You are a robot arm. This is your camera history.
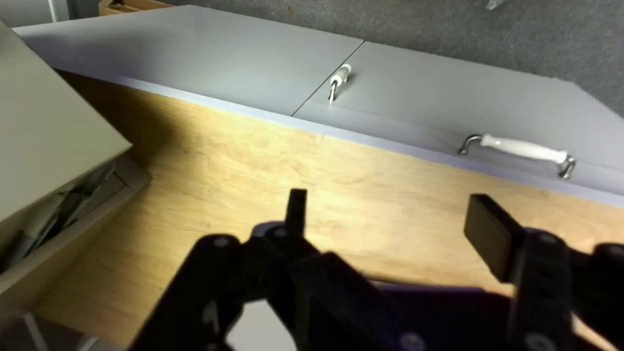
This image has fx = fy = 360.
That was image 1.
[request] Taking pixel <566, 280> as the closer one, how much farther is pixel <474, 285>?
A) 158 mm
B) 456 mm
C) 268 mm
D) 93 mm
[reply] C) 268 mm
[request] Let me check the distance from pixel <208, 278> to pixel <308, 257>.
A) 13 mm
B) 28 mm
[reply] B) 28 mm
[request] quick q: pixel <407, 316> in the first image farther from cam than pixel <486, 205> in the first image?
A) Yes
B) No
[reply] B) No
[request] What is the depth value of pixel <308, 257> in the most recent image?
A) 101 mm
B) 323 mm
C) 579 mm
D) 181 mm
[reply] A) 101 mm
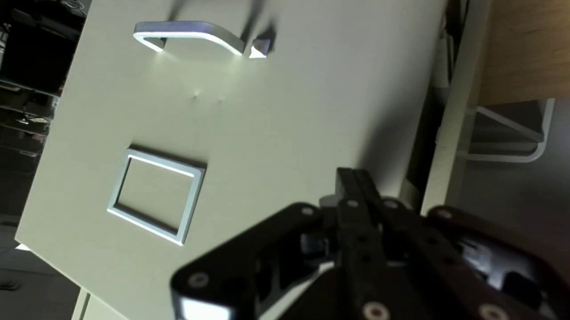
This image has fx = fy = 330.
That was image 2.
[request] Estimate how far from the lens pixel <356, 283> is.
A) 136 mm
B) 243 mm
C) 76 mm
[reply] C) 76 mm
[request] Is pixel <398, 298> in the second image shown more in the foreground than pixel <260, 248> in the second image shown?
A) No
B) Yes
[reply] B) Yes
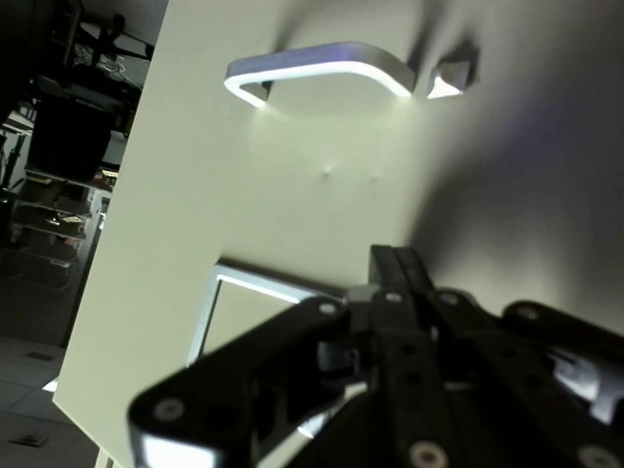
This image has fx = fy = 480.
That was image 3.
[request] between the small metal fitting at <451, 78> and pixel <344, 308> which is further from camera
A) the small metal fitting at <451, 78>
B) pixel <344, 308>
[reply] A) the small metal fitting at <451, 78>
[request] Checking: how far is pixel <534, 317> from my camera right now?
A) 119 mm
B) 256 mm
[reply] A) 119 mm
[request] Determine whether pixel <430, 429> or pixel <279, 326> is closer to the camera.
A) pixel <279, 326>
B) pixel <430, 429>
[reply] B) pixel <430, 429>
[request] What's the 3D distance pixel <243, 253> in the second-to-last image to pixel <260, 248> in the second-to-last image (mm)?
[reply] 5 mm
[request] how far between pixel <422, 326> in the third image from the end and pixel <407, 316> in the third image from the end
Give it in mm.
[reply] 4 mm
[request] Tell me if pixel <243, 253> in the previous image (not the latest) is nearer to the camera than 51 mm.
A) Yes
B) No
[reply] B) No
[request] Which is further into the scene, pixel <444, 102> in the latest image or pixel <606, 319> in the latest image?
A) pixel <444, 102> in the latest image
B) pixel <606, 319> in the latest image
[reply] A) pixel <444, 102> in the latest image
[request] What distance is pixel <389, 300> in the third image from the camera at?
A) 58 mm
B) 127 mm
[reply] B) 127 mm
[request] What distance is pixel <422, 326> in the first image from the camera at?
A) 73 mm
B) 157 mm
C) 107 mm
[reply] A) 73 mm
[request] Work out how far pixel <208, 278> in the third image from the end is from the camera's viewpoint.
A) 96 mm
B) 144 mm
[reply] A) 96 mm
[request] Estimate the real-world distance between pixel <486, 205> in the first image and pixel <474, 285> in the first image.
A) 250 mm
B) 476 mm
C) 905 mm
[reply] A) 250 mm
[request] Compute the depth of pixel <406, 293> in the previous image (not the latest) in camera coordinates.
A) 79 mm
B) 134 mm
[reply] A) 79 mm
